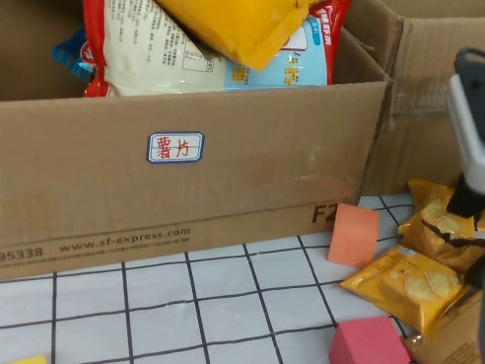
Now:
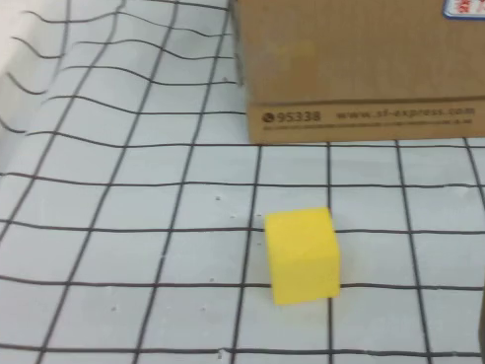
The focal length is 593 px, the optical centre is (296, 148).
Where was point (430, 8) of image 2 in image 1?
[135, 156]
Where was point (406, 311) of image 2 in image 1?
out of view
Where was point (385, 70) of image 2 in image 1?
[102, 207]
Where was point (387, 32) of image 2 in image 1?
[99, 176]
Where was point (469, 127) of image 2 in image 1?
[188, 244]
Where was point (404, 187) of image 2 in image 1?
[128, 312]
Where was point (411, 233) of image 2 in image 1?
[132, 359]
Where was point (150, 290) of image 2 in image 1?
out of view
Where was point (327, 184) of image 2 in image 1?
[52, 319]
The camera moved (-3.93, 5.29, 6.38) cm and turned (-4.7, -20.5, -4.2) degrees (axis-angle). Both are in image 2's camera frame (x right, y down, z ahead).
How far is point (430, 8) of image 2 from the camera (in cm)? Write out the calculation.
Match in image 1: (135, 156)
Lens distortion: small
With the camera's turn undone = (135, 156) rotated by (4.7, 20.5, 4.2) degrees = (353, 104)
Disparity in y = 104 − 8 = 96 px
Pixels from centre = 104 − 148 = -44 px
Depth = (focal length × move down − pixels from centre × move ahead) / disparity = (593 × 5.29 − (-44) × 6.38) / 96 = (3136.97 − (-280.72)) / 96 = 3417.69 / 96 = 35.6 cm
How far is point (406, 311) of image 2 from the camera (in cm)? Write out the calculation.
Match in image 1: out of view, so can't triangulate
Depth by eye ≈ 32.4 cm
